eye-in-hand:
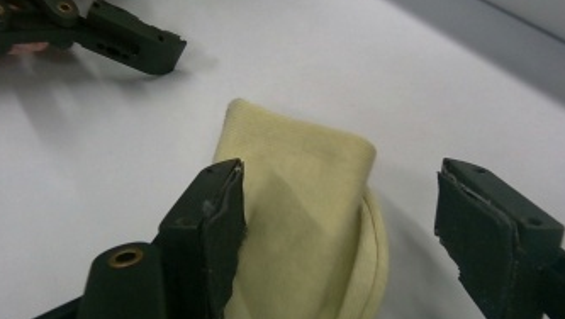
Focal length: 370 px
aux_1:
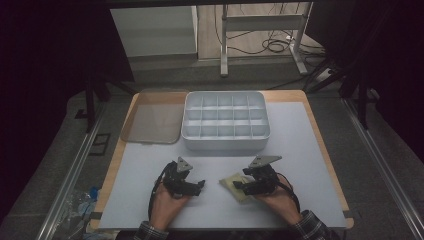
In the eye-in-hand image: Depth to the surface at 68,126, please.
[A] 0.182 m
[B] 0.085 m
A
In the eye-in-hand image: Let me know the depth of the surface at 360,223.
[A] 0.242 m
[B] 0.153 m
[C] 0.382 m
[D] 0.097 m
D
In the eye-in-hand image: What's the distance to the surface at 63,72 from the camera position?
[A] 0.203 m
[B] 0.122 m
A
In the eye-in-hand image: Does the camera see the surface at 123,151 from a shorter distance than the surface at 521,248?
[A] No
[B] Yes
A
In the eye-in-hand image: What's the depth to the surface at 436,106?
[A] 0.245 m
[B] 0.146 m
B
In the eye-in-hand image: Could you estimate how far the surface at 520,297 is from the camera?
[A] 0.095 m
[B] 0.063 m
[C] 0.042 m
B
